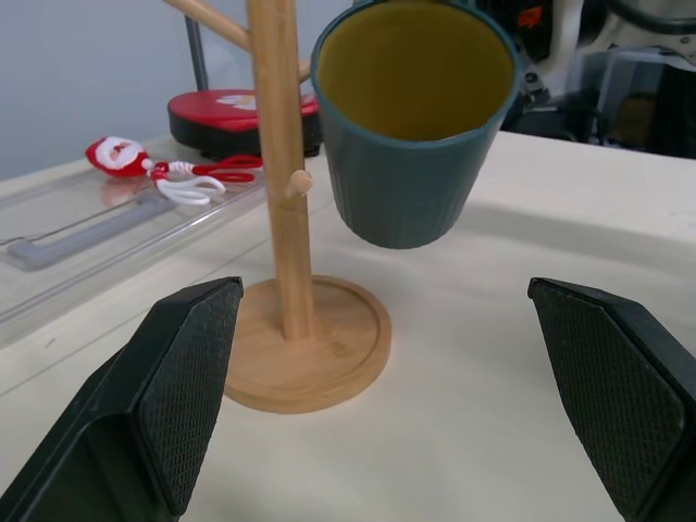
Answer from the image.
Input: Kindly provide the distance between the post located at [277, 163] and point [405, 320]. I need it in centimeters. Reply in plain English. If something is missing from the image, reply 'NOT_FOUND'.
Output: Measured point to point, the post located at [277, 163] and point [405, 320] are 15.7 cm apart.
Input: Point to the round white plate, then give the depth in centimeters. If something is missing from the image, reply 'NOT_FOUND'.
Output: NOT_FOUND
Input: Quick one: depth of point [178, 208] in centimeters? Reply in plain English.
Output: The camera sees point [178, 208] at a depth of 45.9 cm.
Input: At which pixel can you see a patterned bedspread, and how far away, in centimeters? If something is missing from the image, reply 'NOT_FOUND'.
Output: NOT_FOUND
